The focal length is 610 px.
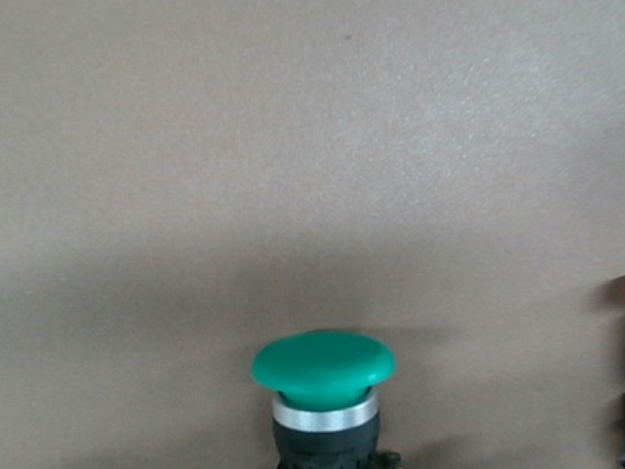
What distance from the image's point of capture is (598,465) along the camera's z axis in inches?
7.06

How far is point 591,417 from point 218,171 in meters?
0.136

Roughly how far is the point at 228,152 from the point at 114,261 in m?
0.046

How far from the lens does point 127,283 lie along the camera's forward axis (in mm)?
187

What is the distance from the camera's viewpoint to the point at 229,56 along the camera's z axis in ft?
0.593

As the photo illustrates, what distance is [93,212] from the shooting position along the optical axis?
0.611ft

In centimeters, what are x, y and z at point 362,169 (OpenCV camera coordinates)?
(1.5, -1.9, 18.0)

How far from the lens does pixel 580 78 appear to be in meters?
0.174

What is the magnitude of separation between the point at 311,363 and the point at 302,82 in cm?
8.0

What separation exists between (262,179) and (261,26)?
0.043m

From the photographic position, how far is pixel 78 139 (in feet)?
0.608

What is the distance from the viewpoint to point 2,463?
0.193 meters

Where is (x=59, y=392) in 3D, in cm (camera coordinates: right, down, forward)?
(-7.5, 4.8, 19.0)

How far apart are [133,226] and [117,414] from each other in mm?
57

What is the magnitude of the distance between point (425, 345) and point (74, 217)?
110 millimetres

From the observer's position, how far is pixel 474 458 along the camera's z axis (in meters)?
0.182

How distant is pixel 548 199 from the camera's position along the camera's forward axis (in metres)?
0.176

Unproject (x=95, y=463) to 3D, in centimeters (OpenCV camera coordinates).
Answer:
(-6.6, 7.0, 19.1)
